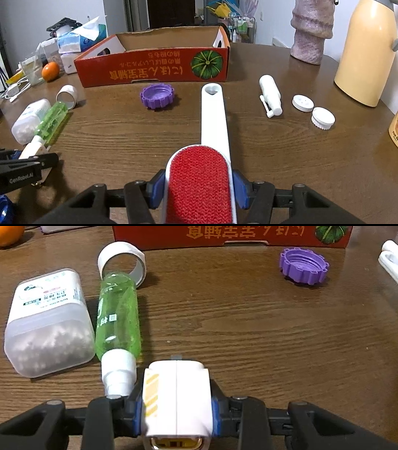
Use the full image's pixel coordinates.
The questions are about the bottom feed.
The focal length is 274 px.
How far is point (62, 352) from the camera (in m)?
0.18
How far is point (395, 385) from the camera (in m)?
0.17
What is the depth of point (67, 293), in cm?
19.5
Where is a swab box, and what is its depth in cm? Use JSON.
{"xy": [47, 323], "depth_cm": 17.6}
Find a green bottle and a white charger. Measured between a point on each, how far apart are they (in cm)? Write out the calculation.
Green bottle: at (118, 320), depth ≈ 19.1 cm
White charger: at (176, 398), depth ≈ 11.4 cm
Gap across the image ≈ 5.3 cm
Depth gap = 19.1 - 11.4 = 7.7 cm
Total distance = √(gap across the image² + depth gap²) = √(5.3² + 7.7²) = 9.3 cm
